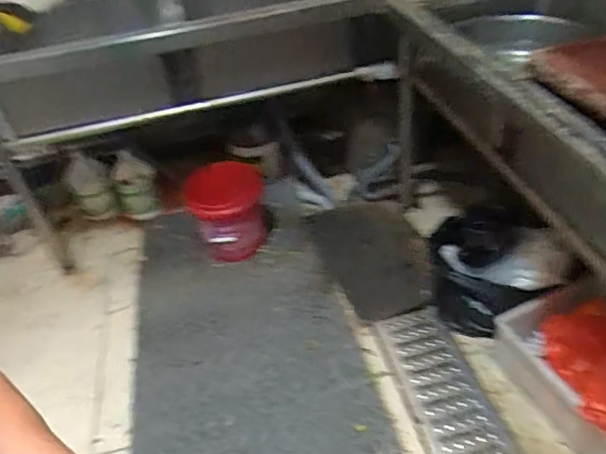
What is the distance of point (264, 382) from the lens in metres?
1.386

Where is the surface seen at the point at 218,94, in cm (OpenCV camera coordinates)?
(-24.8, -38.6, 145.5)

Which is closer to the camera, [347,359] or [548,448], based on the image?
[548,448]

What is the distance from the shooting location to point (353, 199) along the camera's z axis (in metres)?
1.960

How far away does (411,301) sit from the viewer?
1.551 metres

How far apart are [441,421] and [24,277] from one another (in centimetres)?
152.5

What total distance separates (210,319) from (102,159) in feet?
2.439

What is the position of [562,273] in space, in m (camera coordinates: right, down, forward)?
(0.647, 0.117, 1.243)

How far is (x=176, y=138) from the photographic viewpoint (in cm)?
191.4

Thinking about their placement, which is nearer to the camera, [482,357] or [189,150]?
[482,357]

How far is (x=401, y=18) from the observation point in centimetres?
123.3

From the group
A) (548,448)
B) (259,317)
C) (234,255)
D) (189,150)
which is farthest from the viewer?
(189,150)

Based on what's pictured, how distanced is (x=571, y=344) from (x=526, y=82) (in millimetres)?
624

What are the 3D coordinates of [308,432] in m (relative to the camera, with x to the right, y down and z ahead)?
(0.013, 0.528, 1.277)

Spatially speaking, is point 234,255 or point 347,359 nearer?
point 347,359

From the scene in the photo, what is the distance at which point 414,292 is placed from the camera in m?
1.556

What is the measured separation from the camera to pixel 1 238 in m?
1.863

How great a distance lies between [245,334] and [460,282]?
648mm

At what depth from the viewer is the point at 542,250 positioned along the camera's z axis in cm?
126.4

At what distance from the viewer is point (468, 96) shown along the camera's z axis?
40.10 inches

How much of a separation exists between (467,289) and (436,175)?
1.936 feet

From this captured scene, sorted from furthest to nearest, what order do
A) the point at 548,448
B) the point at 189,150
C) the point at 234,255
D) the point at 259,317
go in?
the point at 189,150, the point at 234,255, the point at 259,317, the point at 548,448

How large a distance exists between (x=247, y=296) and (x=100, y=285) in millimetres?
540
